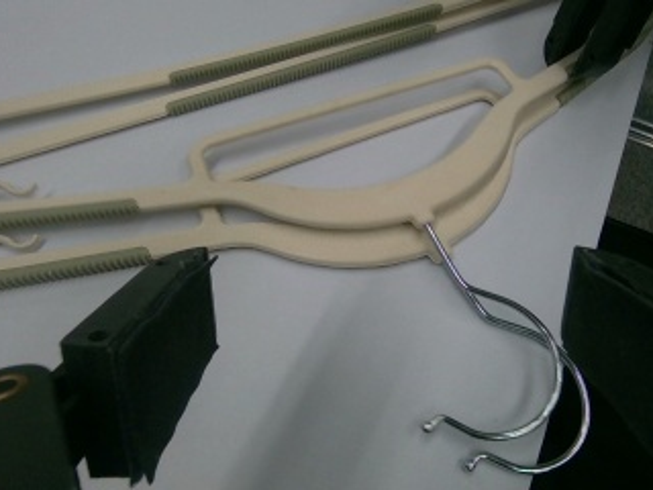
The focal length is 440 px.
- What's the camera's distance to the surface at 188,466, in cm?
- ~13.4 centimetres
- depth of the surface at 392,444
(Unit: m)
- ~0.137 metres
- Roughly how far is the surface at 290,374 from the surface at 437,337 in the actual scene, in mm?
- ~52 millimetres
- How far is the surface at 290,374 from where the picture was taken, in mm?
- ~148 millimetres
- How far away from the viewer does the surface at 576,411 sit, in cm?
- ~14.2 centimetres
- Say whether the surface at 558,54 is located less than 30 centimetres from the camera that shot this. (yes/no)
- yes
